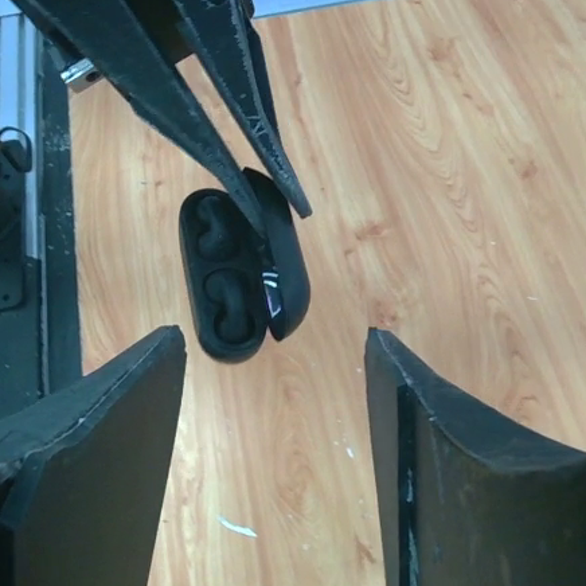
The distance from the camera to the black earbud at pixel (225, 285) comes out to 19.7 cm.
